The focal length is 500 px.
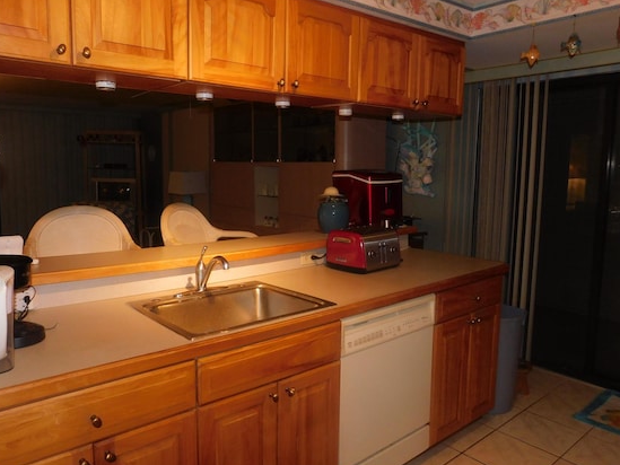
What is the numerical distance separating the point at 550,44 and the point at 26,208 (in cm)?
638

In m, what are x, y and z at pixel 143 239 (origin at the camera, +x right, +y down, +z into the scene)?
(-2.17, 0.09, 6.48)

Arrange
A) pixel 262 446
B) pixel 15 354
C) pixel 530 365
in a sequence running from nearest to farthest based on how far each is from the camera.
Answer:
pixel 15 354, pixel 262 446, pixel 530 365

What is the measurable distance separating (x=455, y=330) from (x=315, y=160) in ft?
6.35

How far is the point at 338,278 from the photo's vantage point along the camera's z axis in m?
2.43

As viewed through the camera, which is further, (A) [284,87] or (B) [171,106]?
(B) [171,106]

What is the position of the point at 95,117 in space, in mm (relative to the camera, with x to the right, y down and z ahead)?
(-3062, -1636, 7036)

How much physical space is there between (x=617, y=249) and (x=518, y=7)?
170 centimetres

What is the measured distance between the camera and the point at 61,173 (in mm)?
6823

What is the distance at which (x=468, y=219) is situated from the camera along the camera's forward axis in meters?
3.85

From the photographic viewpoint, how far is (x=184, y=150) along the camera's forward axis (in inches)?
234

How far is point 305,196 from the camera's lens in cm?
413

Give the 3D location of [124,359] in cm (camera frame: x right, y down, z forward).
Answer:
(-51, 35, 138)

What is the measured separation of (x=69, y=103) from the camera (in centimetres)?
621

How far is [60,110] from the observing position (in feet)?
21.9

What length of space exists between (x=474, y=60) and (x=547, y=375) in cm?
225

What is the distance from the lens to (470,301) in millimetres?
2581

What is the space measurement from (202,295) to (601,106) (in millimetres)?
2849

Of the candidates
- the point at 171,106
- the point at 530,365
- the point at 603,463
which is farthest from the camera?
the point at 171,106

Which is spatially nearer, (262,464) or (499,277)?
(262,464)

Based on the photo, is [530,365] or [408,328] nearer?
[408,328]

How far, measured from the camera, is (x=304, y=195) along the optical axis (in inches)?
163

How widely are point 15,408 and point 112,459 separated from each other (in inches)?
12.2
